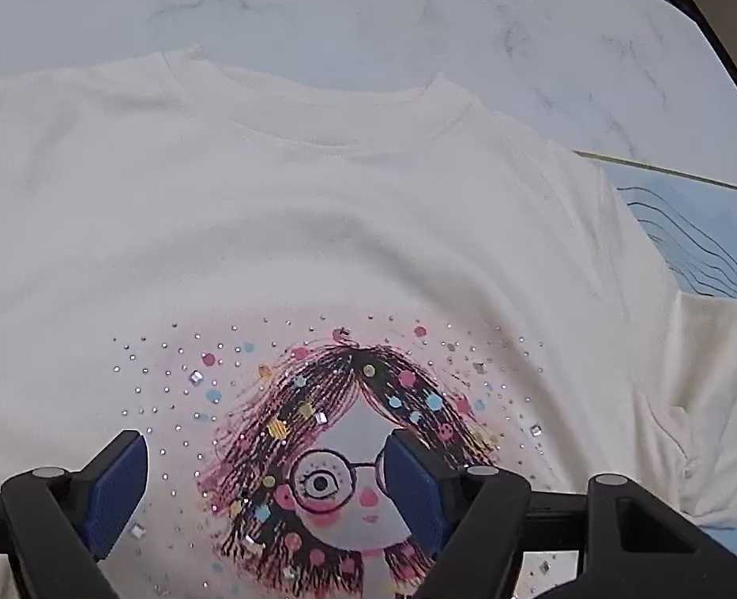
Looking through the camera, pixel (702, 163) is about 43.2 cm away.
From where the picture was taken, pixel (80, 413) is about 19.8 cm away.
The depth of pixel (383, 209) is 29.0 cm.
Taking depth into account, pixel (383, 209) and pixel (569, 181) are 13.0 cm apart.
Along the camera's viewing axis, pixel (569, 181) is 34.3 cm out.
